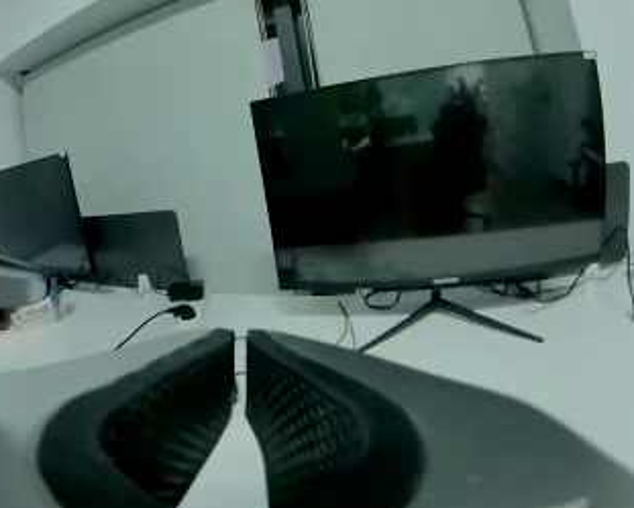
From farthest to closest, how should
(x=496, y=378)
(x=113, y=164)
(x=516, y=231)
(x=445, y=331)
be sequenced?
(x=113, y=164) > (x=445, y=331) > (x=516, y=231) > (x=496, y=378)

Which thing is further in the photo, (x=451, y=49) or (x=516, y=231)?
(x=451, y=49)

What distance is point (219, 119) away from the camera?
879 millimetres

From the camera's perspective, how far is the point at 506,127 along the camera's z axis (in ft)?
1.500

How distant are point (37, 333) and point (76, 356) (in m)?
0.201

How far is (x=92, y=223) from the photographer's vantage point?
2.754ft

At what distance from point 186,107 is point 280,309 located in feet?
2.350

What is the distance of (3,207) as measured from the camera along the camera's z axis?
722mm

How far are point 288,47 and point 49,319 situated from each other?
111.5 cm

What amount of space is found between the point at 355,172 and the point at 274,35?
2.280ft

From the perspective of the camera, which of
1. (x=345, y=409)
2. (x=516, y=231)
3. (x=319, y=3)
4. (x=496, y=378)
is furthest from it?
(x=319, y=3)

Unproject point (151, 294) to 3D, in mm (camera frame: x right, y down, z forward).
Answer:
(-490, 143, 858)

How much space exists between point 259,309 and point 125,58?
1030 millimetres

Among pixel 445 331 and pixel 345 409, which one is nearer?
pixel 345 409

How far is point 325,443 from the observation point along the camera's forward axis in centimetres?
8.1

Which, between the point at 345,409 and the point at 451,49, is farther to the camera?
the point at 451,49

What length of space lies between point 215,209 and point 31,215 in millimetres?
621

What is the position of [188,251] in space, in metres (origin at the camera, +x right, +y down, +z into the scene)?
(-0.450, 0.005, 1.034)

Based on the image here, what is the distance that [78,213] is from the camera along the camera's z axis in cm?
68.1

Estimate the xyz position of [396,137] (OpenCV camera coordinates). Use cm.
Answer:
(13.6, -18.3, 48.5)

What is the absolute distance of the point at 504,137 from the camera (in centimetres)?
46.4

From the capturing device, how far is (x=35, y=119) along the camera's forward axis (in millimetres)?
964

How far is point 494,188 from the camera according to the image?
497 mm
